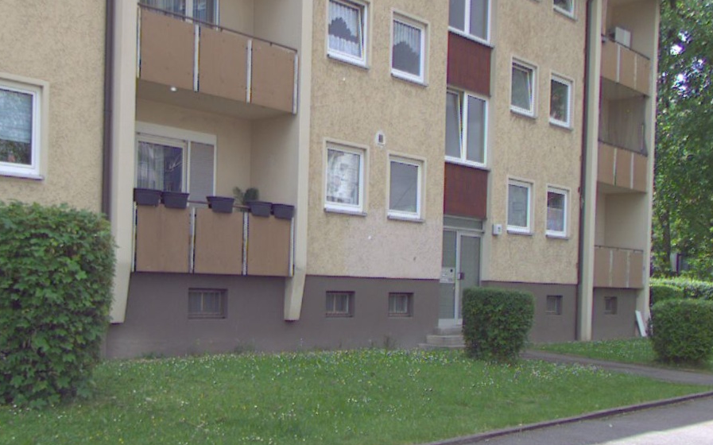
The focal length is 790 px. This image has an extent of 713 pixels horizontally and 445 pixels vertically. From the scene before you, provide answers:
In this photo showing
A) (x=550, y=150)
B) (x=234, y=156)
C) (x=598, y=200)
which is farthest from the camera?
(x=598, y=200)

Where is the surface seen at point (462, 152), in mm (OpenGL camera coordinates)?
(2240, 1459, -18626)

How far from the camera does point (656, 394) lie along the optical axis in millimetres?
11448

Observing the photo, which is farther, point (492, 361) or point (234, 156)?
point (234, 156)

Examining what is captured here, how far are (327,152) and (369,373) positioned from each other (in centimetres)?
539

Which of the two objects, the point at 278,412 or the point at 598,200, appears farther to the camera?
the point at 598,200

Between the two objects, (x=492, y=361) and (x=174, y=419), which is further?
(x=492, y=361)

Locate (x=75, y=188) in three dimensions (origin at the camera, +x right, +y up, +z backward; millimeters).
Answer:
(-3944, 490, -10726)

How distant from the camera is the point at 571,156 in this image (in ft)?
72.6

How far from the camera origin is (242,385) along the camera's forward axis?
878cm

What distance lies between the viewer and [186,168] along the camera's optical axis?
13.6 metres

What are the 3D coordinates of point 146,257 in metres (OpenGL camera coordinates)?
(-3.10, -0.47, -11.44)

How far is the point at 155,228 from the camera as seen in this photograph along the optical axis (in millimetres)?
11624

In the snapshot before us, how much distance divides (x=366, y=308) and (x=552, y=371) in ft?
13.0

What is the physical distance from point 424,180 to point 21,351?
11661mm

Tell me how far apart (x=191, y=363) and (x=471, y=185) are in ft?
33.3

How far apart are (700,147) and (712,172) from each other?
201 cm

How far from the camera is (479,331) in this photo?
14029 millimetres

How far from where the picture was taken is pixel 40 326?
6766mm

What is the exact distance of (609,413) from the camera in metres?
9.82

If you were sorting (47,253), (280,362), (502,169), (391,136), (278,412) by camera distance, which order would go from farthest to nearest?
(502,169) > (391,136) > (280,362) > (278,412) > (47,253)

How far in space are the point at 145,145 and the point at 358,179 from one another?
456 cm

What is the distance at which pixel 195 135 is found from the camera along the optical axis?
45.0 feet
